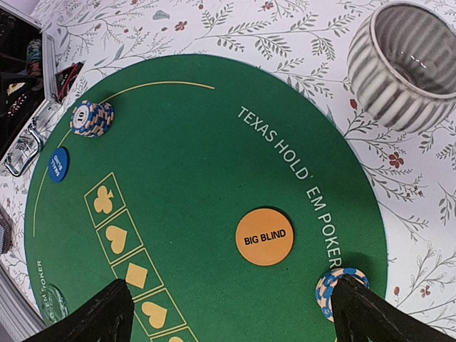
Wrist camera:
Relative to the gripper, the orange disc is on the right.
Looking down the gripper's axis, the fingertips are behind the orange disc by 9 cm.
